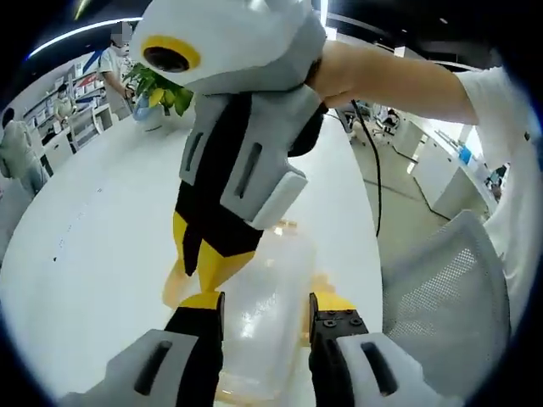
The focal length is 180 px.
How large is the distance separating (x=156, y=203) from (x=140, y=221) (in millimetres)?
49

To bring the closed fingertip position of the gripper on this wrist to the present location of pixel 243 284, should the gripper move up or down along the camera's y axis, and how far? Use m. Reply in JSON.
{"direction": "down", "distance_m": 0.043}

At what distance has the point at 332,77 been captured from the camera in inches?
2.82

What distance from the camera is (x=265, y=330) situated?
17.2cm

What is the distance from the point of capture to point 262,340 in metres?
0.163

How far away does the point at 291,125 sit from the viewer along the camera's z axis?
2.67 inches

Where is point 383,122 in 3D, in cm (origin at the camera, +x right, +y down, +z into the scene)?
(226.7, -173.3, 274.1)

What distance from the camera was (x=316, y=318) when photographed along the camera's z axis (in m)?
0.082

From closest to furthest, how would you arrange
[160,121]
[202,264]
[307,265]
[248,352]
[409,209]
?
[202,264] → [248,352] → [307,265] → [160,121] → [409,209]

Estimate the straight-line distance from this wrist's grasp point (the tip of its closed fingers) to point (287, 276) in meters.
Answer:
0.108

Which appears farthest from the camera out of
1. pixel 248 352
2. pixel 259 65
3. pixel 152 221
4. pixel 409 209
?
pixel 409 209

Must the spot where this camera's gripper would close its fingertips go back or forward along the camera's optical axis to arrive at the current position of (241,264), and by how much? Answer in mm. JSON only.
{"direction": "back", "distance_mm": 25}

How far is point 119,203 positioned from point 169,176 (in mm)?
130

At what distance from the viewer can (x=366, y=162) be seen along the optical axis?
85.21 inches

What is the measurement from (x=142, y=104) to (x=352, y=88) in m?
0.706

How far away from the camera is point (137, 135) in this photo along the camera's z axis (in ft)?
1.684

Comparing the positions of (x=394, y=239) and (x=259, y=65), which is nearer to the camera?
(x=259, y=65)

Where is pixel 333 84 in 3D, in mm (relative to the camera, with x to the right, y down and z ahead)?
(35, -68, 75)

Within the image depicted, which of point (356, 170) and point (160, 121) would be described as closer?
point (356, 170)

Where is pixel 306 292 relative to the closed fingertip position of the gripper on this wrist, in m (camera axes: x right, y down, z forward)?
(0.050, 0.056, 0.084)

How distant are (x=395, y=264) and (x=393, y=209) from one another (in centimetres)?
178.1

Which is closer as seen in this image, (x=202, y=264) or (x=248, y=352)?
(x=202, y=264)

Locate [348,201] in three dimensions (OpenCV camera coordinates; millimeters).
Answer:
(159, -16, 338)

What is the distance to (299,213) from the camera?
0.992ft

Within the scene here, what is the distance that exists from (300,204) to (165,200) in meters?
0.250

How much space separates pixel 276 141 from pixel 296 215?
23.4 centimetres

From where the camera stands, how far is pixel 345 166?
1.427 feet
